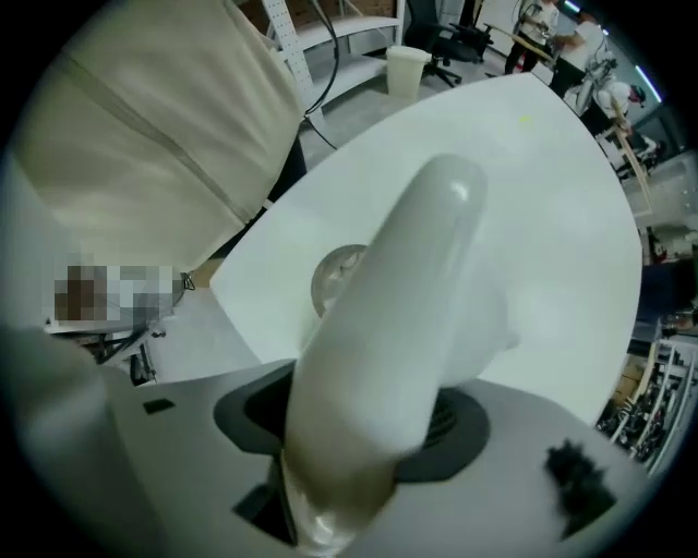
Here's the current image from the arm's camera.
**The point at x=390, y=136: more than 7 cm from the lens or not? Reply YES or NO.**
YES

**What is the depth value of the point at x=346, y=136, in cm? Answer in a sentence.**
In camera coordinates, the point at x=346, y=136 has a depth of 87.3 cm.

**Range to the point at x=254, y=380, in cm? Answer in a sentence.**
Along the camera's viewing axis, the point at x=254, y=380 is 5.9 cm out.

